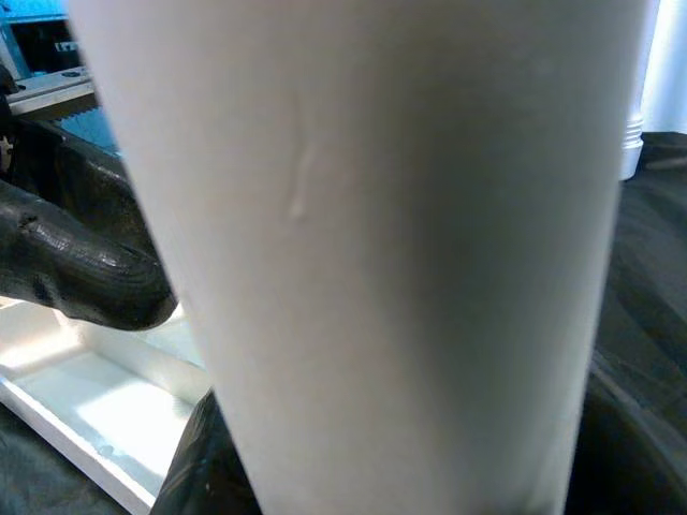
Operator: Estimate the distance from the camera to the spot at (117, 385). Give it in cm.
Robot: 24cm.
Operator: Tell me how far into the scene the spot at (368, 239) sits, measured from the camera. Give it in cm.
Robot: 4cm.
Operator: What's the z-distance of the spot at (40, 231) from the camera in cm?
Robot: 9cm.
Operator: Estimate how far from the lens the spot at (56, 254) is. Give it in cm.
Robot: 9cm.
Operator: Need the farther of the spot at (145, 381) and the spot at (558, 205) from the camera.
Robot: The spot at (145, 381).
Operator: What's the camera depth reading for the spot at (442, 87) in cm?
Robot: 4cm.
